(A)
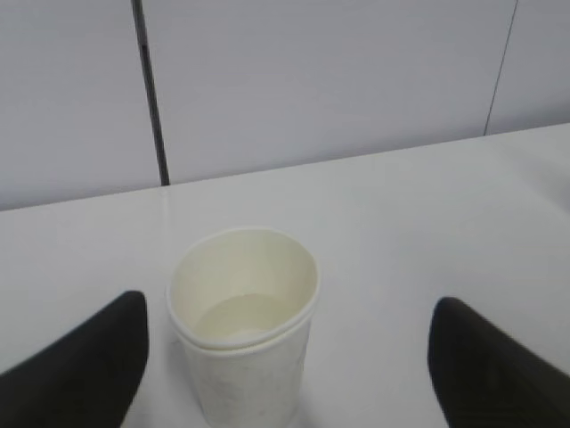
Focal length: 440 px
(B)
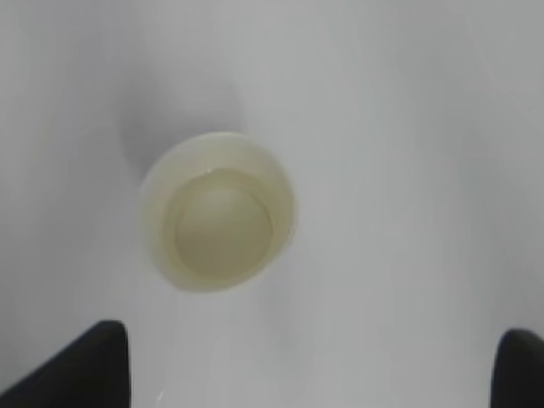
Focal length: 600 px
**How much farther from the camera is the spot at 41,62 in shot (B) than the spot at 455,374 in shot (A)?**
27.8 cm

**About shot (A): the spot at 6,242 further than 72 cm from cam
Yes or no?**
no

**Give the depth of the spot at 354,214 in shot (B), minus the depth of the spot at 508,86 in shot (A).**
-14.3 cm

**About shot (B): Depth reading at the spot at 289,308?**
around 34.7 cm

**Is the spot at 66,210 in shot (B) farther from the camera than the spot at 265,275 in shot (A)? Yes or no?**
yes

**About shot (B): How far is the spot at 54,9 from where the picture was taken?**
around 38.2 cm

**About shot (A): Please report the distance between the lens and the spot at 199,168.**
around 43.1 cm

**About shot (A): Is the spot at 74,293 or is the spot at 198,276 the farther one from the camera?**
the spot at 74,293

